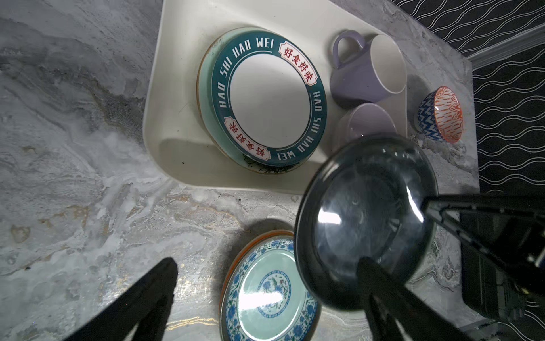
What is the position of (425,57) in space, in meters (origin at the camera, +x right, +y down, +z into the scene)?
(0.421, -0.256, 0.510)

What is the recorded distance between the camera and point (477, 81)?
0.621 metres

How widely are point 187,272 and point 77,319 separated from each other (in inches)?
4.04

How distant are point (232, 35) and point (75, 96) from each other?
18.9 centimetres

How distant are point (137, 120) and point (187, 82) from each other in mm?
74

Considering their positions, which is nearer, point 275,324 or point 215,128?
point 215,128

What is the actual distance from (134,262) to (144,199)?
6.5 cm

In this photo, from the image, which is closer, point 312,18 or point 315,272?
point 315,272

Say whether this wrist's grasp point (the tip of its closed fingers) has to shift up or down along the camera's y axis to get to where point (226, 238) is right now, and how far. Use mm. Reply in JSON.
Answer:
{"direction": "down", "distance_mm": 47}

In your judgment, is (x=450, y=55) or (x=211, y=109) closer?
(x=211, y=109)

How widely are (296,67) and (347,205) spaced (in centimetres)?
21.3

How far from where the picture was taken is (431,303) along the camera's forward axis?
42.5 cm

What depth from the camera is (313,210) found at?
0.157m

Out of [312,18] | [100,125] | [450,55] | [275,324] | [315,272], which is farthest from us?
[450,55]

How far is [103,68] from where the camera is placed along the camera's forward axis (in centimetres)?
21.5

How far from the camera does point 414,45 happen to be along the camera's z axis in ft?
1.615

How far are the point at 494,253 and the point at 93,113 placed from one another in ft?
1.398

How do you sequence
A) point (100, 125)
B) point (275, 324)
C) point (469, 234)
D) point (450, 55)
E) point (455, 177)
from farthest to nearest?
1. point (450, 55)
2. point (455, 177)
3. point (275, 324)
4. point (100, 125)
5. point (469, 234)

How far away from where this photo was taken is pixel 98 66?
21.3 cm

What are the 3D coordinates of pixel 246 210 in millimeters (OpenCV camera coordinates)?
(-32, 67, 271)

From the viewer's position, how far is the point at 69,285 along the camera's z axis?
7.43 inches

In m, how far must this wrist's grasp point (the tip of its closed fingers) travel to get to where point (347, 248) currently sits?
0.117

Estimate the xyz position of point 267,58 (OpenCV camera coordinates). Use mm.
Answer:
(-2, -138, 279)

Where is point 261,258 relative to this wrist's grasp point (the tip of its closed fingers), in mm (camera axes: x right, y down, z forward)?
(-9, 71, 162)

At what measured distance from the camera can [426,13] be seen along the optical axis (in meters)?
0.500

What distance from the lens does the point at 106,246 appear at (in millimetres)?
203

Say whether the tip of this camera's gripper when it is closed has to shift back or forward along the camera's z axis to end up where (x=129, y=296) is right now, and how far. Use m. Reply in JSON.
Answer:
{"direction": "back", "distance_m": 0.027}
